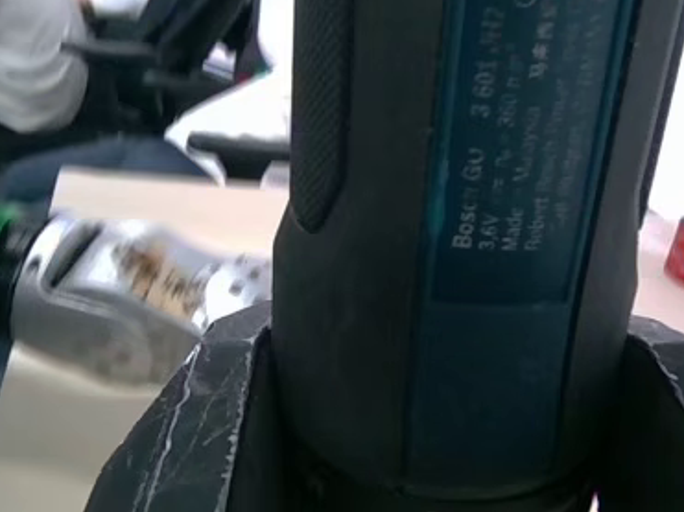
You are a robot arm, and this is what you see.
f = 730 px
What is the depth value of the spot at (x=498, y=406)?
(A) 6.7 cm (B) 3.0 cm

(A) 6.7 cm

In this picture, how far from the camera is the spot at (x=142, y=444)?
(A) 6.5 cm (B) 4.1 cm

(A) 6.5 cm

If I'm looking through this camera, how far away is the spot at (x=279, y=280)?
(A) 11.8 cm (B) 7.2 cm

(B) 7.2 cm

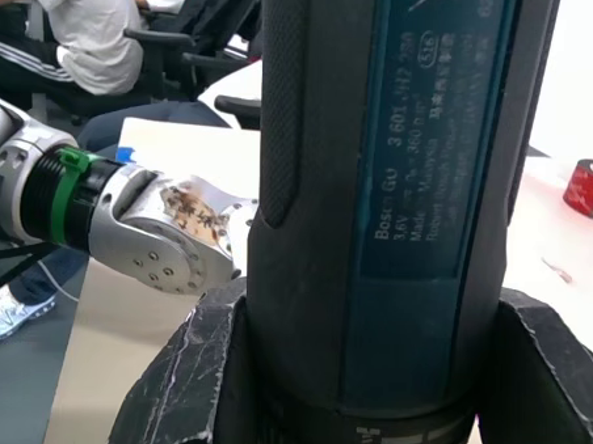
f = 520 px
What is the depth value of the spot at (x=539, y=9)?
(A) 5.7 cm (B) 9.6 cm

(A) 5.7 cm

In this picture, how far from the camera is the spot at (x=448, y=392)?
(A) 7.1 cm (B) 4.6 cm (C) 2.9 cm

(A) 7.1 cm

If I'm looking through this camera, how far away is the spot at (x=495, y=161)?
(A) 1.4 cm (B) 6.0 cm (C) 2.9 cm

(B) 6.0 cm

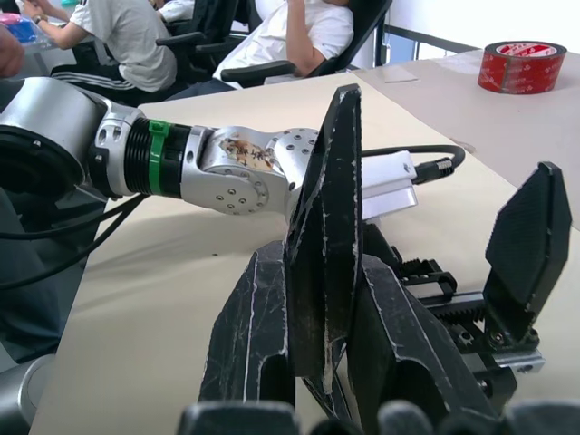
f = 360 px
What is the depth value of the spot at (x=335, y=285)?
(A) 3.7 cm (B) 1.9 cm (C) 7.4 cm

(C) 7.4 cm

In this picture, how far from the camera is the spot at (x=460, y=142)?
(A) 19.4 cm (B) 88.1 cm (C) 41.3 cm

(C) 41.3 cm

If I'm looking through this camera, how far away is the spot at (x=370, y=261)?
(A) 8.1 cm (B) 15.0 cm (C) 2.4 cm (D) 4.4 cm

(A) 8.1 cm

